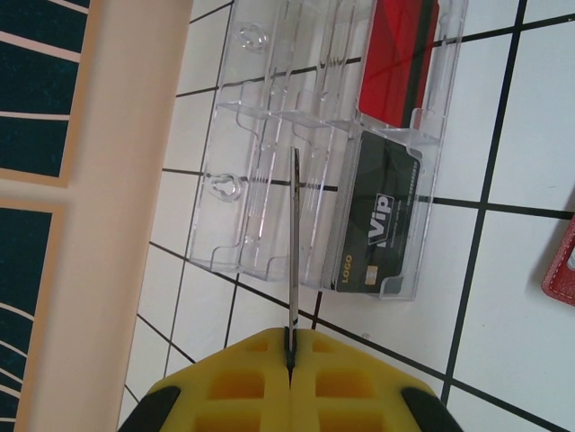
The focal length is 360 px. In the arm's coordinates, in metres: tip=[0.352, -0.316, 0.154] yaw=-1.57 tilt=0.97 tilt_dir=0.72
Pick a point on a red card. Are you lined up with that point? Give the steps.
Red card: at (395, 54)
Going straight down, the gripper lands at: (471, 319)
Error right in the image: about -0.014 m
Error up in the image: about 0.152 m
Image right, in the arm's axes = (cos(yaw), sin(yaw)) = (cos(-1.57), sin(-1.57)) = (0.001, -1.000)
Image up, in the arm's axes = (-sin(yaw), cos(yaw)) = (1.000, 0.001)
Move = error right * image right + error up * image up = -0.014 * (0.001, -1.000) + 0.152 * (1.000, 0.001) = (0.152, 0.014) m
New position = tip + move = (0.352, -0.316) + (0.152, 0.014) = (0.504, -0.302) m
Length of the move = sqrt(0.152^2 + 0.014^2) = 0.153 m
Lined up (within 0.02 m)? 0.153 >= 0.02, so no
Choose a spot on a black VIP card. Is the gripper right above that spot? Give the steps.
Black VIP card: at (376, 225)
Going straight down, the gripper lands at: (471, 319)
Error right in the image: about -0.032 m
Error up in the image: about 0.052 m
Image right, in the arm's axes = (cos(yaw), sin(yaw)) = (cos(-1.57), sin(-1.57)) = (0.001, -1.000)
Image up, in the arm's axes = (-sin(yaw), cos(yaw)) = (1.000, 0.001)
Move = error right * image right + error up * image up = -0.032 * (0.001, -1.000) + 0.052 * (1.000, 0.001) = (0.052, 0.032) m
New position = tip + move = (0.352, -0.316) + (0.052, 0.032) = (0.404, -0.284) m
Length of the move = sqrt(0.052^2 + 0.032^2) = 0.061 m
Lined up (within 0.02 m)? 0.061 >= 0.02, so no
